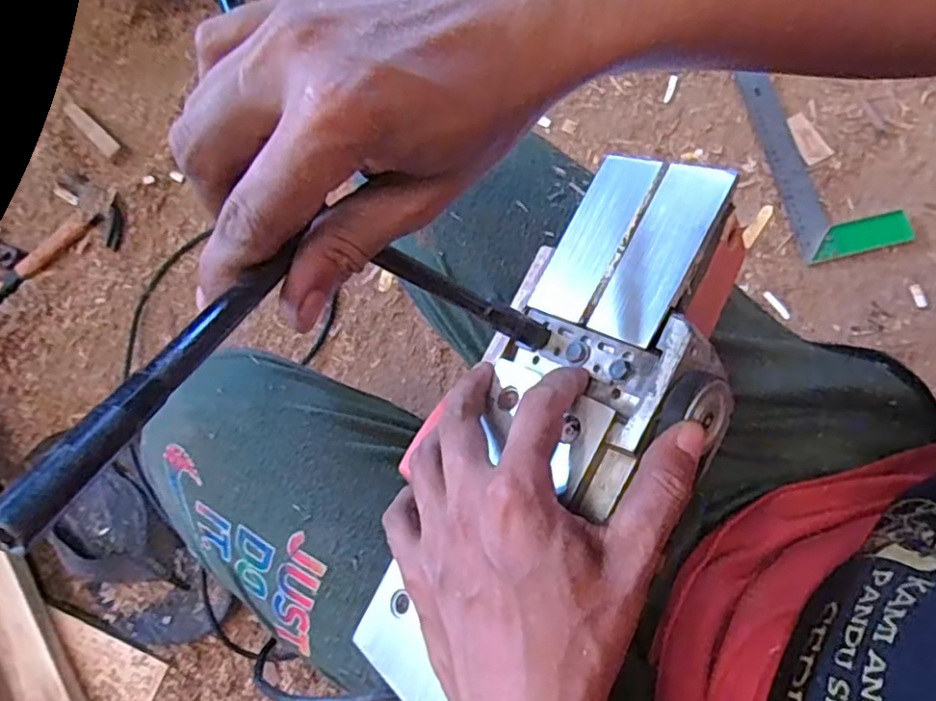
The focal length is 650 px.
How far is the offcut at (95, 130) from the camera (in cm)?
82.6
